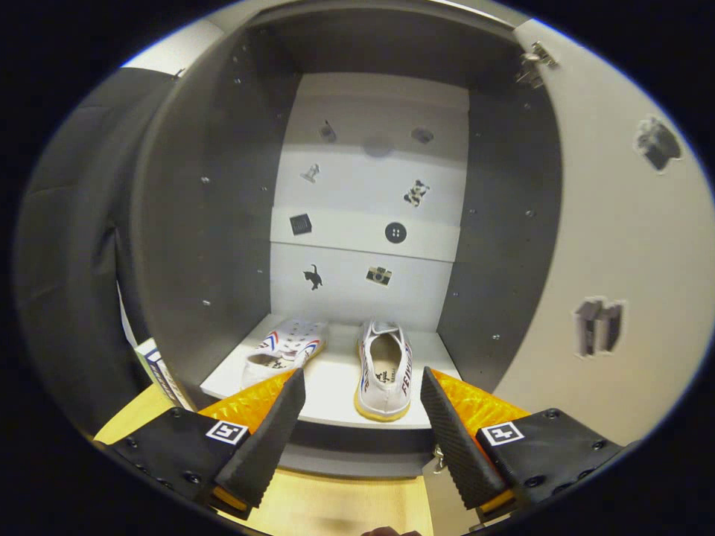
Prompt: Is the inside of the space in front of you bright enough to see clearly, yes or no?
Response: Yes

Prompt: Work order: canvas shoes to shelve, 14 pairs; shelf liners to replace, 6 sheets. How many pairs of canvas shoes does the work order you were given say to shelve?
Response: 14 pairs

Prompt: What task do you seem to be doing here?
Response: Placing or retrieving shoes in a cabinet

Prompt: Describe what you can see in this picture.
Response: A two-fingered gripper faces an open cabinet with dark side walls, a white back panel covered in small stickers, and two white shoes on its white shelf.

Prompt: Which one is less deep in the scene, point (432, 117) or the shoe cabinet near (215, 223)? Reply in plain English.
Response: The shoe cabinet near (215, 223) is closer to the camera.

